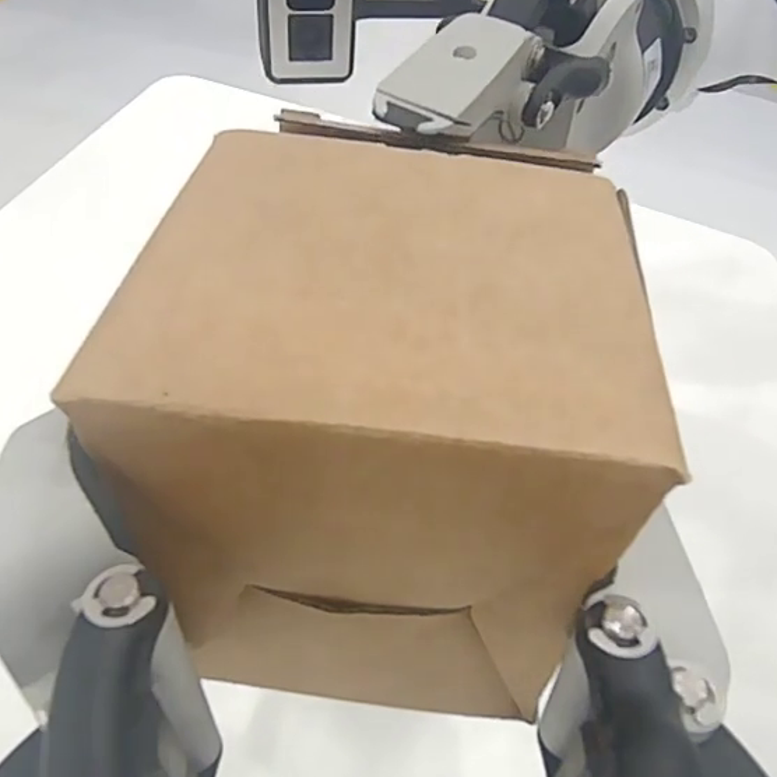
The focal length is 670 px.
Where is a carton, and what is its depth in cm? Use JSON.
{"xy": [372, 336], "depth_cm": 9.0}
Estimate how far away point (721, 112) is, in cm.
227.4
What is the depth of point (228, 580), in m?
0.11
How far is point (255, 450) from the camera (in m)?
0.08
